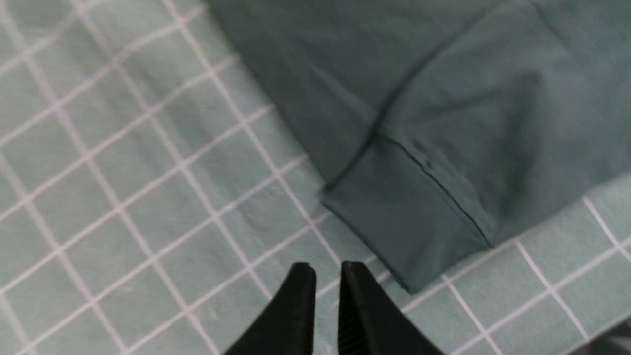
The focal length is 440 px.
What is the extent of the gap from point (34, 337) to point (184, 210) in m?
0.124

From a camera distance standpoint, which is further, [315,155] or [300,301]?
[315,155]

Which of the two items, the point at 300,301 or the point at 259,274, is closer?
the point at 300,301

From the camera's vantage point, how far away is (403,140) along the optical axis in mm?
269

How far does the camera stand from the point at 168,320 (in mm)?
275

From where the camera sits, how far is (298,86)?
272mm

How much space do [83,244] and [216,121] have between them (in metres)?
0.112

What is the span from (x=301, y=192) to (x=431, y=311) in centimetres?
10.6

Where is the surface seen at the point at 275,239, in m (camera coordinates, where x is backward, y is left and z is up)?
(-0.271, 0.026, -0.035)

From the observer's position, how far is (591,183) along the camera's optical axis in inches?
10.47

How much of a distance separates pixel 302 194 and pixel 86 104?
145 mm

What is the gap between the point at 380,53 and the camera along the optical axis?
0.888 ft

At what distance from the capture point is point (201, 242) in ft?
0.894

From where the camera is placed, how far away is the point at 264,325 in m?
0.083

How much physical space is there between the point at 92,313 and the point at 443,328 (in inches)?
8.47

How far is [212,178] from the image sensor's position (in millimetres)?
273

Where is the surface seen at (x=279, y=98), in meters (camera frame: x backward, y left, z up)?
(-0.272, 0.024, 0.052)

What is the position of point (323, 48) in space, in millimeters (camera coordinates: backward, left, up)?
(-272, -4, 82)

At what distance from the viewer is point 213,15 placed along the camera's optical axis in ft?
0.905

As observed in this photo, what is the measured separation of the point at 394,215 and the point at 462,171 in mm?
49
